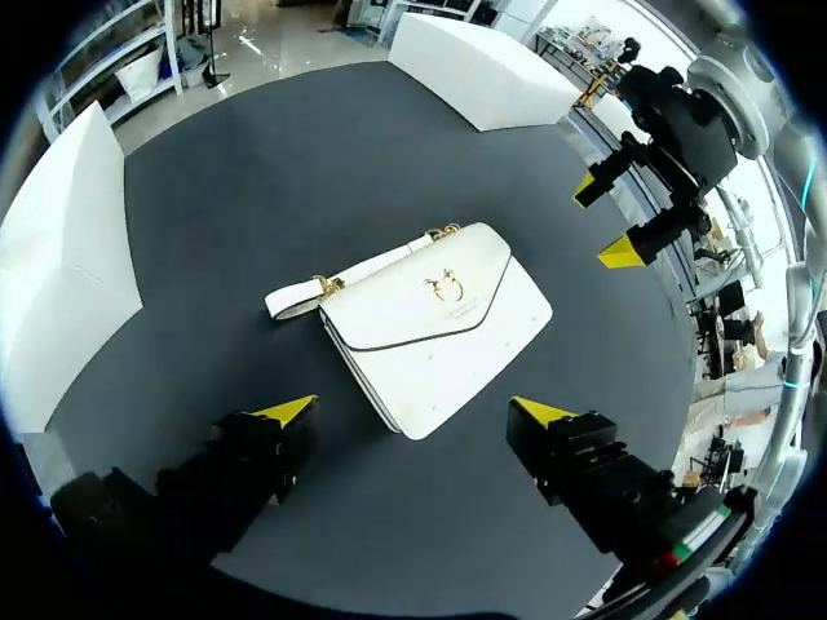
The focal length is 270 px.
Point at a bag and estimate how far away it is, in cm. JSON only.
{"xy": [432, 326], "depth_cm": 22.7}
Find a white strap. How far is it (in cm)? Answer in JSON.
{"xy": [293, 300], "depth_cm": 21.7}
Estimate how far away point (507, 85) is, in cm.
32.6
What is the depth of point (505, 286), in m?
0.265
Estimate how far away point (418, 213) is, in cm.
32.7
